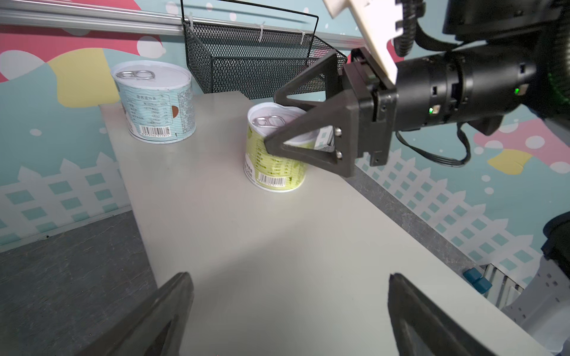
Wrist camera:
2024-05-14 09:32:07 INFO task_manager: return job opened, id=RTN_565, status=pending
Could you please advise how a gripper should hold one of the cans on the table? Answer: Firmly around its sides
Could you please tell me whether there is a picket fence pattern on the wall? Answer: Yes, there is
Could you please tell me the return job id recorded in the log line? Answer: RTN_565
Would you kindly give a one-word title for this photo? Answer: Grasping
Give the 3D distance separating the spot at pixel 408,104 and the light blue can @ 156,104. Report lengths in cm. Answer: 23.8 cm
